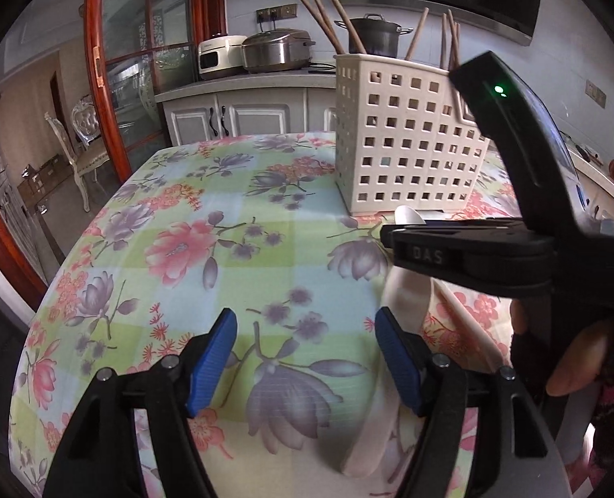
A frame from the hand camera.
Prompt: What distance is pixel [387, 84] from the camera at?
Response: That's 14.7 centimeters.

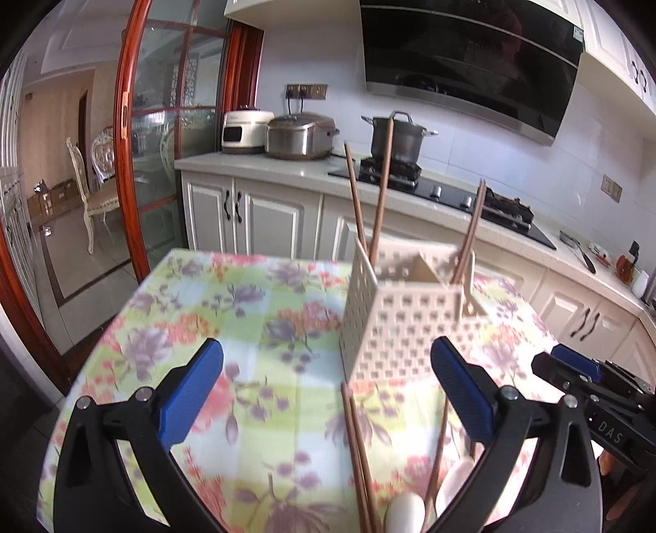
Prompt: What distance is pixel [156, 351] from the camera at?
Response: That's 26.2 centimeters.

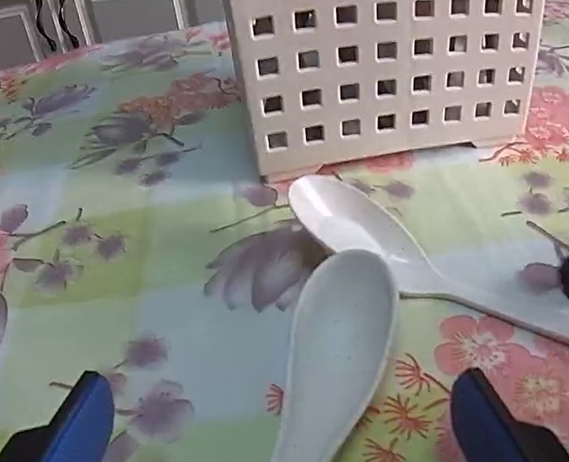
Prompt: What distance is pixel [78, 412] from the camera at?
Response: That's 10.0 centimeters.

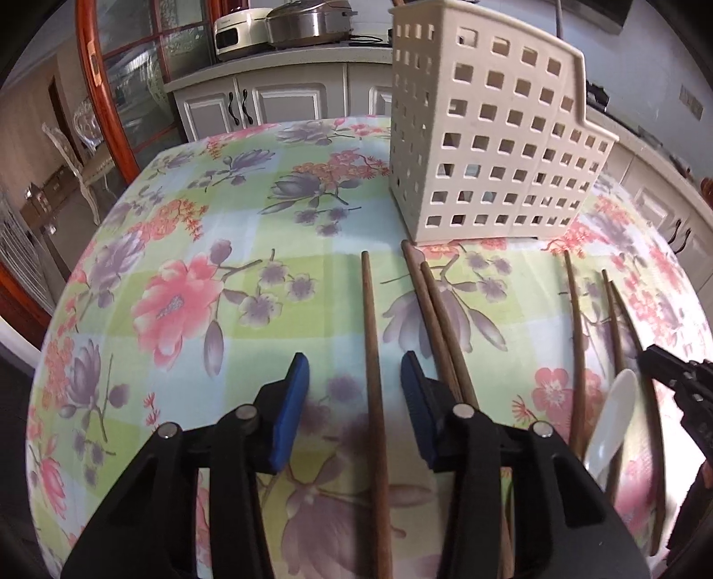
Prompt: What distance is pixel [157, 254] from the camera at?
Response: That's 18.3 centimeters.

